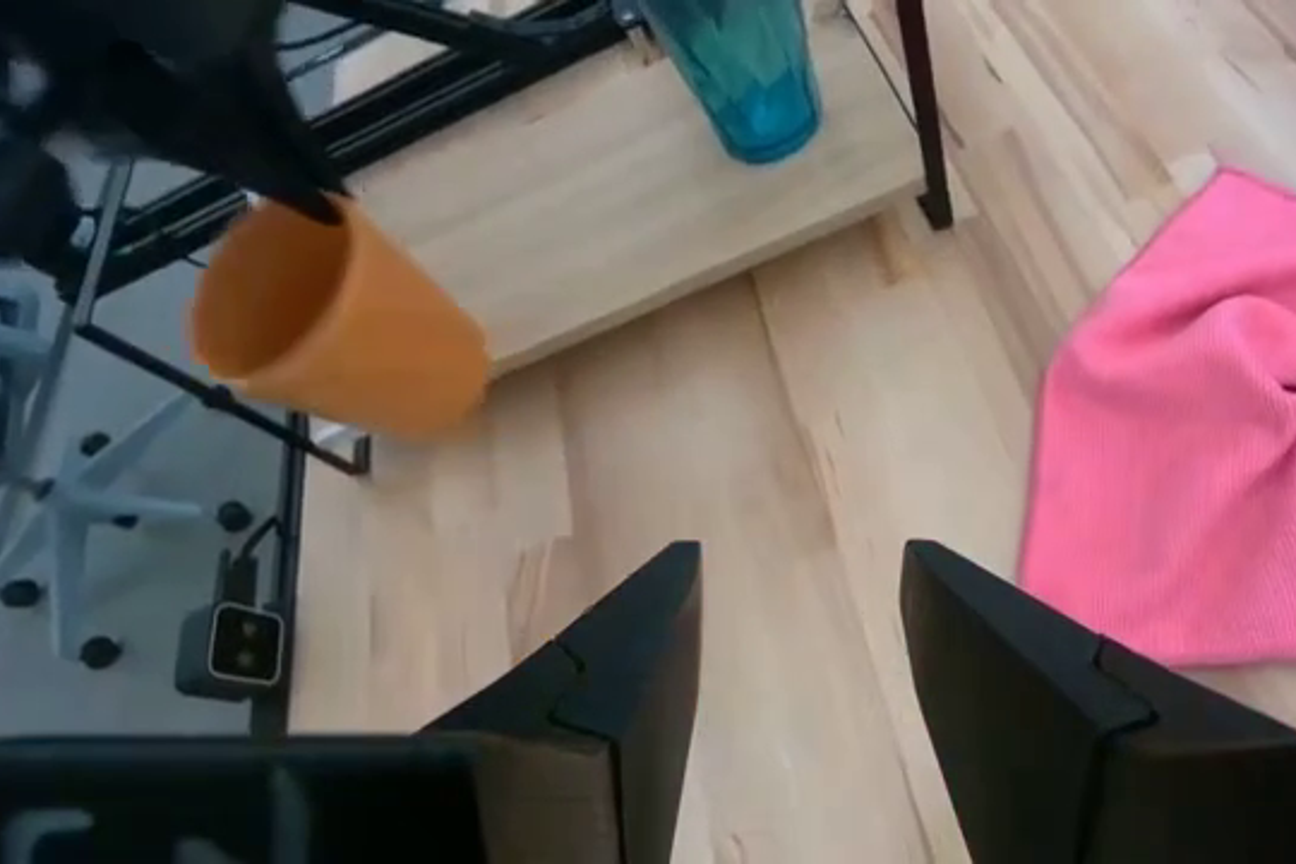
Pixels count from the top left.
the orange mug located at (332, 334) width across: 7.9 centimetres.
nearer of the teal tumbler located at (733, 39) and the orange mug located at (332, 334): The orange mug.
